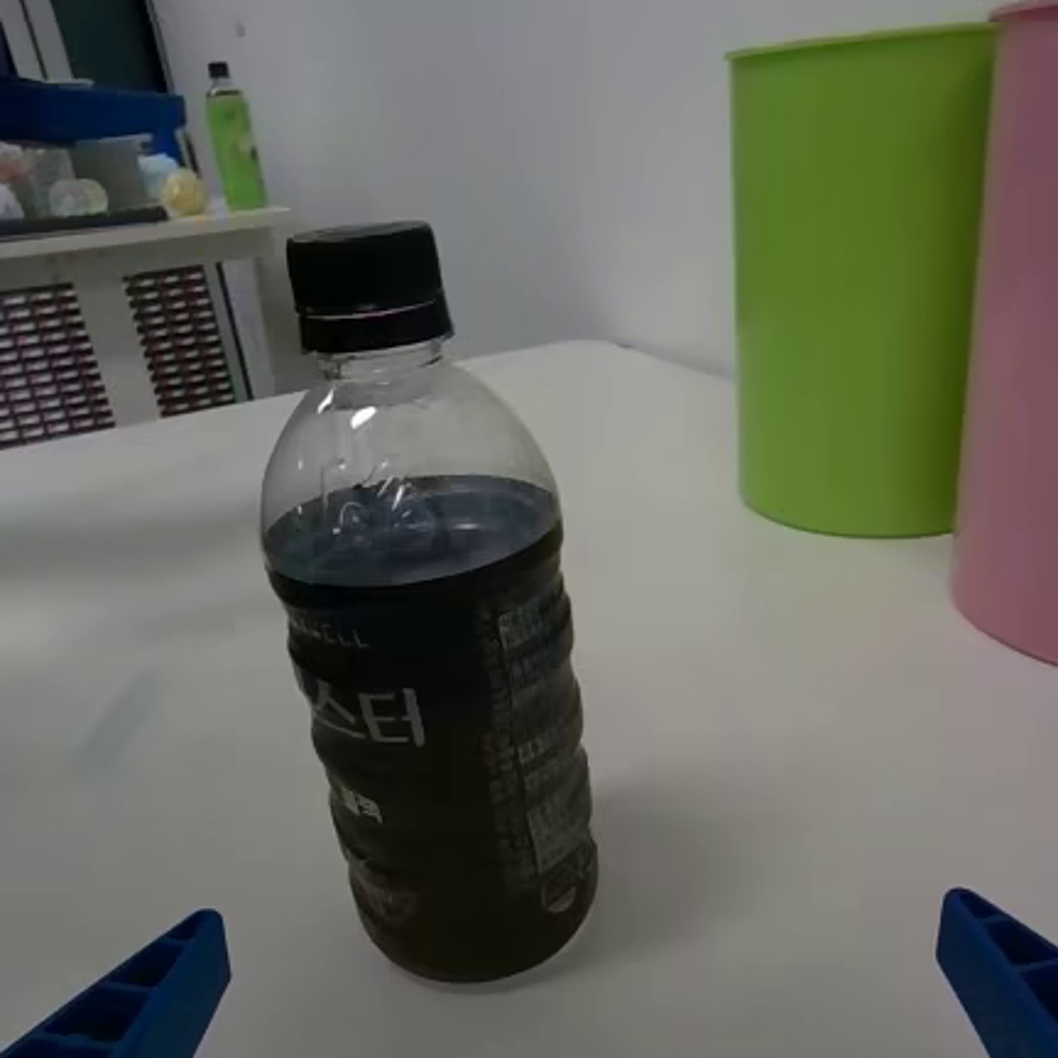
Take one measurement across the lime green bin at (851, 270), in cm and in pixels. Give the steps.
Physical size ≈ 21.7 cm
Opposite edges: (862, 35), (862, 537)
Size in pixels = 537 - 35 = 502 px
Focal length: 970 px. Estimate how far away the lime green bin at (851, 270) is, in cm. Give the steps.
Depth = focal length * physical size / size in pixels = 970 * 21.7 / 502 = 41.9 cm
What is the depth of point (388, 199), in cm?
140.6
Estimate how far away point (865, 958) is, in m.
0.251
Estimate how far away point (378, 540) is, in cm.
19.5
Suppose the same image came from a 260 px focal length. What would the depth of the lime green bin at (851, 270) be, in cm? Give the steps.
Depth = focal length * physical size / size in pixels = 260 * 21.7 / 502 = 11.2 cm
